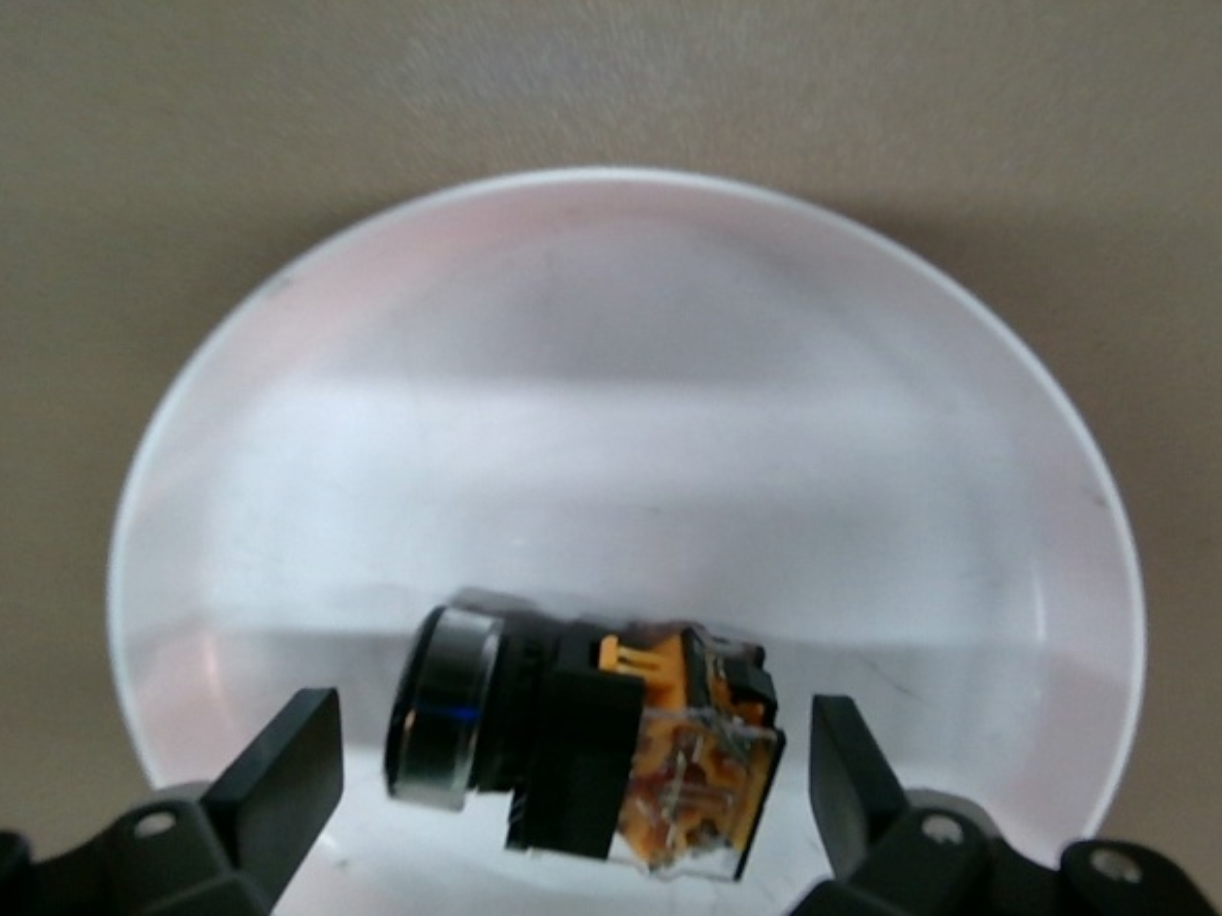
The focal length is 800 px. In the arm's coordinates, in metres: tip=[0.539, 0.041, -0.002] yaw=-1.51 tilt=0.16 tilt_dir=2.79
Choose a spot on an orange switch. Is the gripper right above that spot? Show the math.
Orange switch: pixel (590, 761)
Where the gripper would land: (582, 714)
Gap right in the picture: about 0.006 m
Gap up in the picture: about 0.009 m (as if seen from straight overhead; perspective puts the point's pixel below the landing spot)
Picture right, in the arm's axes = (cos(yaw), sin(yaw)) = (cos(-1.51), sin(-1.51)) = (0.061, -0.998)
Picture up, in the arm's axes = (-sin(yaw), cos(yaw)) = (0.998, 0.061)
Move = gap right * picture right + gap up * picture up = 0.006 * (0.061, -0.998) + 0.009 * (0.998, 0.061) = (0.009, -0.005) m
New position = tip + move = (0.539, 0.041) + (0.009, -0.005) = (0.548, 0.036) m
Length of the move = sqrt(0.009^2 + (-0.005)^2) = 0.010 m
Lined up (within 0.02 m)? 0.010 < 0.02, so yes
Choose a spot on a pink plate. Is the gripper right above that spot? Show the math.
Pink plate: pixel (280, 462)
Where the gripper would land: (582, 714)
Gap right in the picture: about -0.055 m
Gap up in the picture: about 0.054 m
Picture right, in the arm's axes = (cos(yaw), sin(yaw)) = (cos(-1.51), sin(-1.51)) = (0.061, -0.998)
Picture up, in the arm's axes = (-sin(yaw), cos(yaw)) = (0.998, 0.061)
Move = gap right * picture right + gap up * picture up = -0.055 * (0.061, -0.998) + 0.054 * (0.998, 0.061) = (0.051, 0.058) m
New position = tip + move = (0.539, 0.041) + (0.051, 0.058) = (0.590, 0.099) m
Length of the move = sqrt(0.051^2 + 0.058^2) = 0.077 m
Lined up (within 0.02 m)? 0.077 >= 0.02, so no
